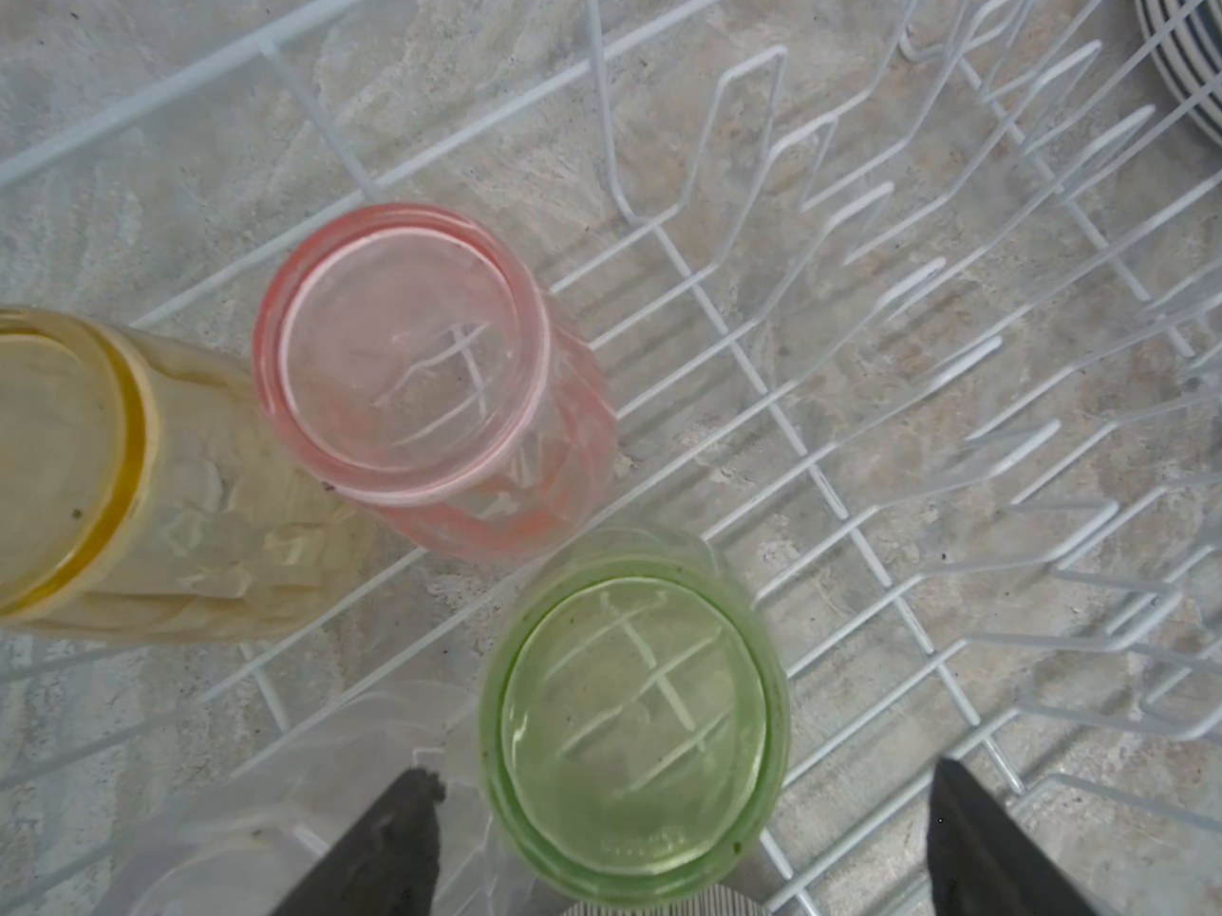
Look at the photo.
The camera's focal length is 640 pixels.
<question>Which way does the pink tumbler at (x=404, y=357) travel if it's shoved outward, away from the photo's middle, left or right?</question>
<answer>left</answer>
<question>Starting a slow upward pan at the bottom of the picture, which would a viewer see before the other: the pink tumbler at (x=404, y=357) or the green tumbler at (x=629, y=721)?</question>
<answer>the green tumbler</answer>
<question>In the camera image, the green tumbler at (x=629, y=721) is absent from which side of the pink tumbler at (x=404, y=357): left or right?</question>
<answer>left</answer>
